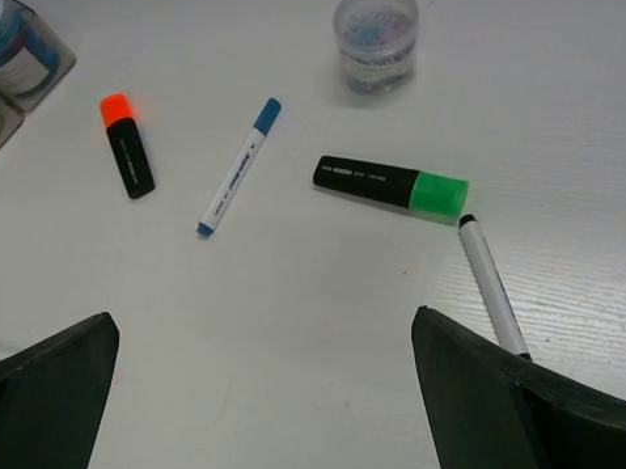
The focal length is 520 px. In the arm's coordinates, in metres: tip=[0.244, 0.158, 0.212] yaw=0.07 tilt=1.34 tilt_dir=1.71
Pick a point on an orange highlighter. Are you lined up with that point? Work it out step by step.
Orange highlighter: at (126, 146)
Going straight down, the gripper lands at: (371, 417)
Error right in the image: about -0.181 m
Error up in the image: about 0.225 m
Image right, in the arm's axes = (cos(yaw), sin(yaw)) = (cos(0.07), sin(0.07)) = (0.998, 0.070)
Image up, in the arm's axes = (-sin(yaw), cos(yaw)) = (-0.070, 0.998)
Move = error right * image right + error up * image up = -0.181 * (0.998, 0.070) + 0.225 * (-0.070, 0.998) = (-0.196, 0.212) m
New position = tip + move = (0.244, 0.158) + (-0.196, 0.212) = (0.048, 0.370) m
Distance to move = sqrt((-0.196)^2 + 0.212^2) = 0.289 m
Lined up (within 0.02 m)? 0.289 >= 0.02, so no
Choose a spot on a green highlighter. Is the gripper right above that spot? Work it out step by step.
Green highlighter: at (389, 182)
Going straight down, the gripper lands at: (371, 417)
Error right in the image: about 0.028 m
Error up in the image: about 0.146 m
Image right, in the arm's axes = (cos(yaw), sin(yaw)) = (cos(0.07), sin(0.07)) = (0.998, 0.070)
Image up, in the arm's axes = (-sin(yaw), cos(yaw)) = (-0.070, 0.998)
Move = error right * image right + error up * image up = 0.028 * (0.998, 0.070) + 0.146 * (-0.070, 0.998) = (0.018, 0.148) m
New position = tip + move = (0.244, 0.158) + (0.018, 0.148) = (0.262, 0.306) m
Distance to move = sqrt(0.018^2 + 0.148^2) = 0.149 m
Lined up (within 0.02 m)? 0.149 >= 0.02, so no
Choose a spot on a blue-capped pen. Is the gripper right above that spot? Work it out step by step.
Blue-capped pen: at (241, 182)
Going straight down, the gripper lands at: (371, 417)
Error right in the image: about -0.083 m
Error up in the image: about 0.178 m
Image right, in the arm's axes = (cos(yaw), sin(yaw)) = (cos(0.07), sin(0.07)) = (0.998, 0.070)
Image up, in the arm's axes = (-sin(yaw), cos(yaw)) = (-0.070, 0.998)
Move = error right * image right + error up * image up = -0.083 * (0.998, 0.070) + 0.178 * (-0.070, 0.998) = (-0.095, 0.172) m
New position = tip + move = (0.244, 0.158) + (-0.095, 0.172) = (0.149, 0.330) m
Distance to move = sqrt((-0.095)^2 + 0.172^2) = 0.196 m
Lined up (within 0.02 m)? 0.196 >= 0.02, so no
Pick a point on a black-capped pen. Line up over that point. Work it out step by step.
Black-capped pen: at (493, 286)
Going straight down, the gripper lands at: (371, 417)
Error right in the image: about 0.080 m
Error up in the image: about 0.071 m
Image right, in the arm's axes = (cos(yaw), sin(yaw)) = (cos(0.07), sin(0.07)) = (0.998, 0.070)
Image up, in the arm's axes = (-sin(yaw), cos(yaw)) = (-0.070, 0.998)
Move = error right * image right + error up * image up = 0.080 * (0.998, 0.070) + 0.071 * (-0.070, 0.998) = (0.075, 0.076) m
New position = tip + move = (0.244, 0.158) + (0.075, 0.076) = (0.319, 0.234) m
Distance to move = sqrt(0.075^2 + 0.076^2) = 0.107 m
Lined up before the move (within 0.02 m)? 0.107 >= 0.02, so no
